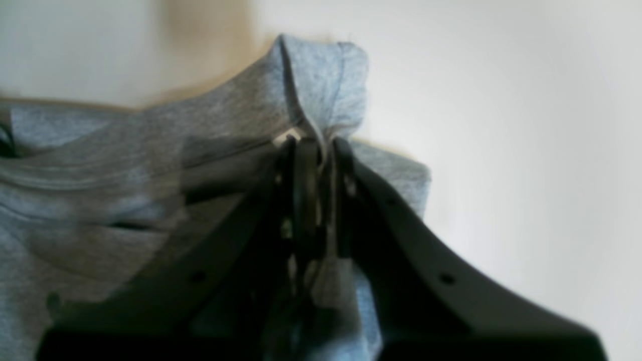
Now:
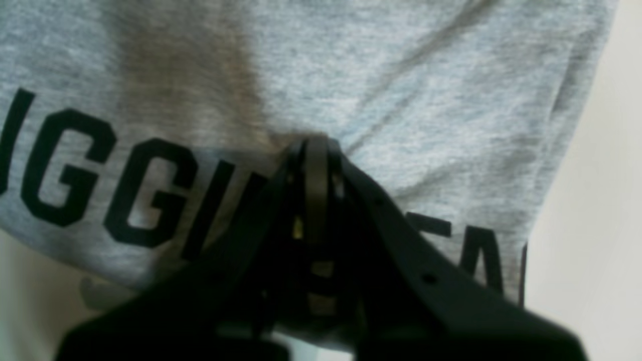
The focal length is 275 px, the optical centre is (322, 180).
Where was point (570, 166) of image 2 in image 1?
out of view
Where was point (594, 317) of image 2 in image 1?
out of view
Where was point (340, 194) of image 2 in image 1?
on the gripper
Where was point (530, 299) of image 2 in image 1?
out of view
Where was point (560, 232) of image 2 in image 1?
out of view
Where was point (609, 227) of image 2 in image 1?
out of view
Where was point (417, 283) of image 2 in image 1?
on the gripper
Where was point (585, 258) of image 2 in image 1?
out of view
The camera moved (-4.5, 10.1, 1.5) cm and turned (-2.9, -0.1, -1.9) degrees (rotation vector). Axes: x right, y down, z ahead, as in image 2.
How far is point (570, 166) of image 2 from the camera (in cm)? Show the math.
Match in image 1: out of view, so can't triangulate
Depth by eye ~ 12.6 cm
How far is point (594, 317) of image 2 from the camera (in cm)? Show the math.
Match in image 1: out of view, so can't triangulate
Depth by eye ~ 13.2 cm
